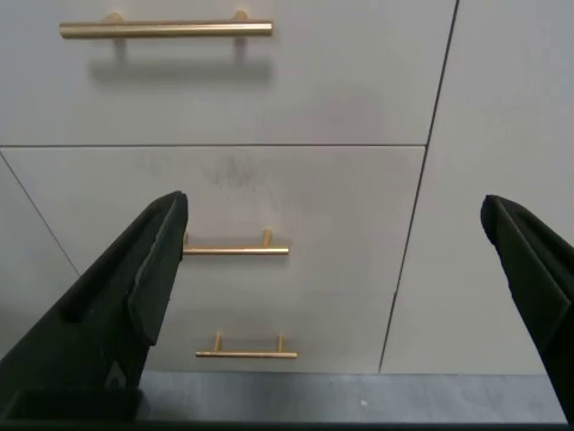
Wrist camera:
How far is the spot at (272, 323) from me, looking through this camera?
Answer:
~0.545 m
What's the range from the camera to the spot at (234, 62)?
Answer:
~0.279 m
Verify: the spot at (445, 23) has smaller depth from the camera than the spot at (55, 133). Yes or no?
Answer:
yes
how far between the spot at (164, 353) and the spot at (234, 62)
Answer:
~0.534 m
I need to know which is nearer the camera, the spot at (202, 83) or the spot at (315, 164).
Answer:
the spot at (202, 83)
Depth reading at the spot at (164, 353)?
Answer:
~0.658 m
